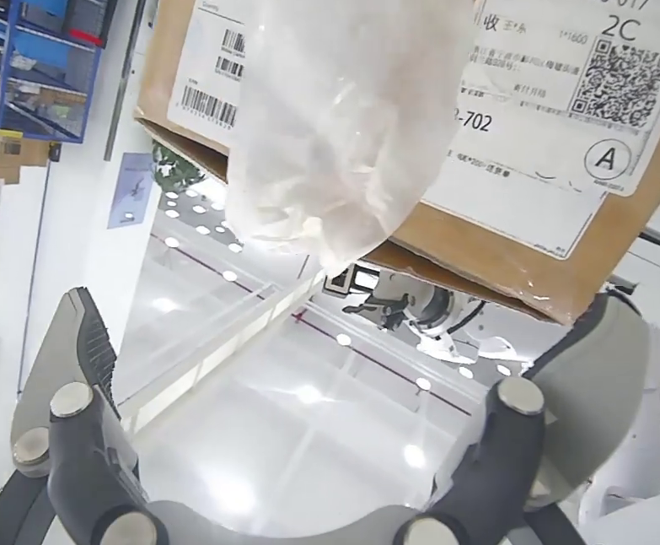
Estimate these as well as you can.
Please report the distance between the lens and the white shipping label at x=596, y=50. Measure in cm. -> That's 14.8 centimetres.
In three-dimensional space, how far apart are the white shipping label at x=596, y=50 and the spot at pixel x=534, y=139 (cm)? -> Roughly 3.7 centimetres.
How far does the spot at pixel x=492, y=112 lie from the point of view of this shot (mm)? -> Roughly 163 millimetres.
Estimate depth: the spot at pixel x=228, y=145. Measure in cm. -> Estimated at 19.7 centimetres.
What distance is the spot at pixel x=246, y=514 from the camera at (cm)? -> The depth is 356.4 centimetres.
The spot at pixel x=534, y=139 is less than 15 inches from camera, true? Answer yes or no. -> Yes.
